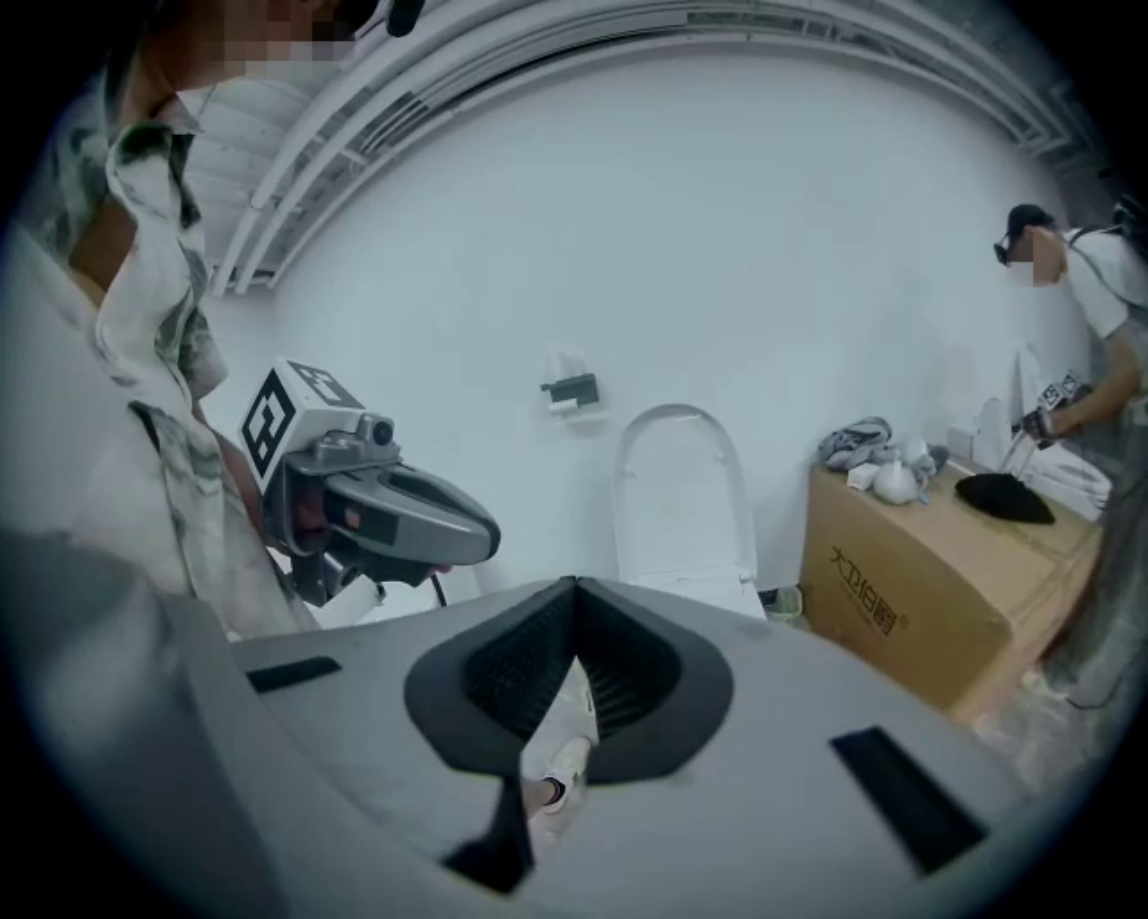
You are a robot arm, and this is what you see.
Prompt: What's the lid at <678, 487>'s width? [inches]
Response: approximately 15.6 inches

